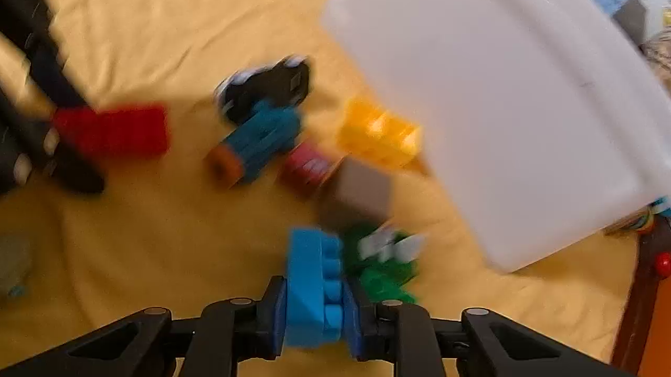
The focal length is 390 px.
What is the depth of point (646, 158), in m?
0.12
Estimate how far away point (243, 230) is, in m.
0.18
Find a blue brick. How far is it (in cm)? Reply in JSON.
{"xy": [314, 288], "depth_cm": 13.7}
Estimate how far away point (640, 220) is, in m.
0.30
